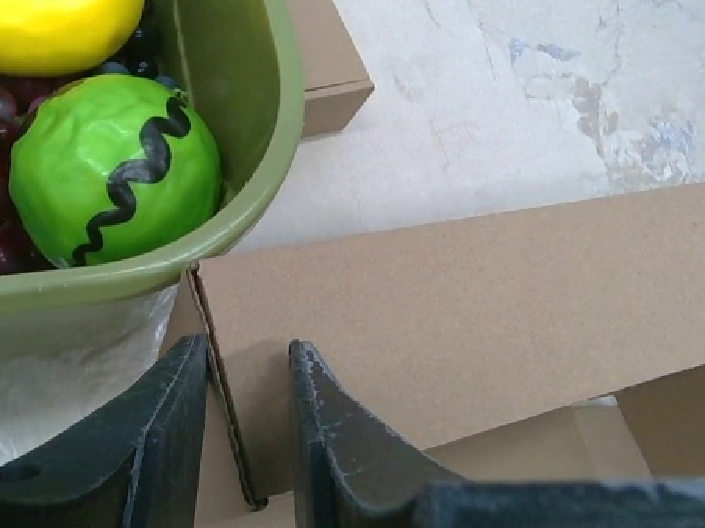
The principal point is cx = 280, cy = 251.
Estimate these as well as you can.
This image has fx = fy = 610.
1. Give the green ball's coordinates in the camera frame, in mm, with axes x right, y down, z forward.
[-56, -29, 207]
